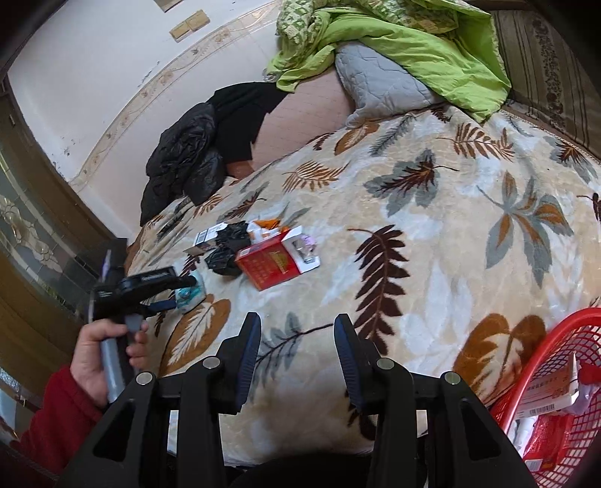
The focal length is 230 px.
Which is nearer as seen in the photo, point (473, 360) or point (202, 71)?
point (473, 360)

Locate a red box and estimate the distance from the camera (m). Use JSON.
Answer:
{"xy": [268, 266], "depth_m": 0.279}

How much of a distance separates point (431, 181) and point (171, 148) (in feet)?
2.635

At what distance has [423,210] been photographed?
0.821 ft

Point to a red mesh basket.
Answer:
(533, 360)

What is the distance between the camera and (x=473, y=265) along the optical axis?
0.173 meters

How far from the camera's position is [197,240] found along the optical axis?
43.7 cm

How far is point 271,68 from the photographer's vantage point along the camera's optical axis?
1.918 feet

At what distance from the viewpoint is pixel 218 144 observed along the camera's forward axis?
678 millimetres

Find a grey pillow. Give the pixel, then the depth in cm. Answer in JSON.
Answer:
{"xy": [379, 82], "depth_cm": 43.4}

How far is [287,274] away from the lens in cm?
28.7

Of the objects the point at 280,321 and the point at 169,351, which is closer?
the point at 280,321

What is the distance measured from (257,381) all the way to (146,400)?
182 mm

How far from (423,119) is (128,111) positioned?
1.196m

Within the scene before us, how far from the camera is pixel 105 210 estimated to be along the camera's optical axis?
3.302 feet

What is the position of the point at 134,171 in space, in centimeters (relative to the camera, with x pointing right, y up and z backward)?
(-84.2, 45.6, -91.9)

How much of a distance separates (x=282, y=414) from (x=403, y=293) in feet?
0.533

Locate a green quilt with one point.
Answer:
(394,45)

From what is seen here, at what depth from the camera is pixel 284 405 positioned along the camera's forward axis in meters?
0.187

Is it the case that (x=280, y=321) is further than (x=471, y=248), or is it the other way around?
(x=280, y=321)

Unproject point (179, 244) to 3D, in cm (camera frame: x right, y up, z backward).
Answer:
(-28.7, 3.7, -51.7)
